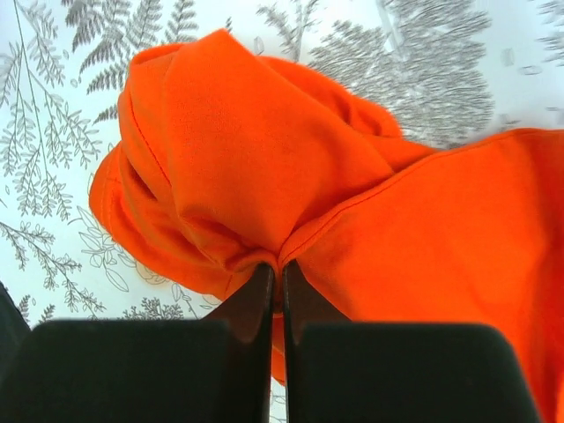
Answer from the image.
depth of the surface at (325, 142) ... 14 centimeters
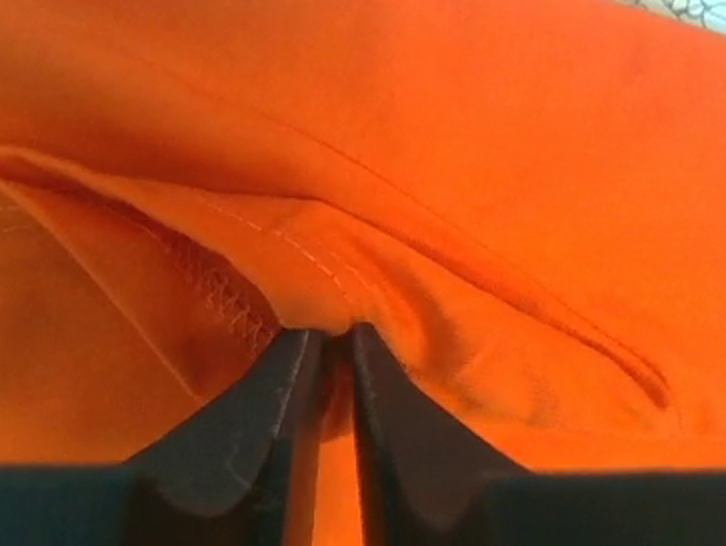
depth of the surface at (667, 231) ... 16 centimeters
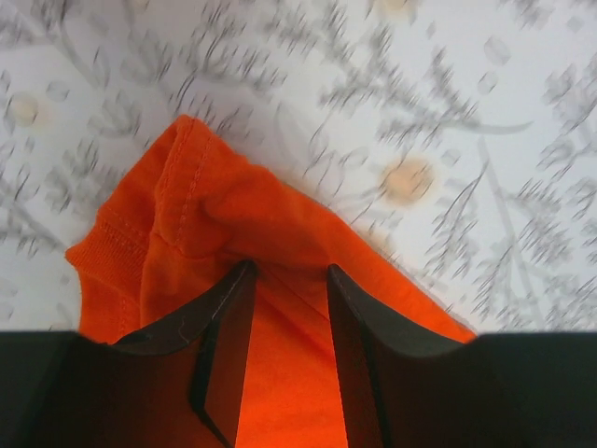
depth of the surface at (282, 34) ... 13 centimeters
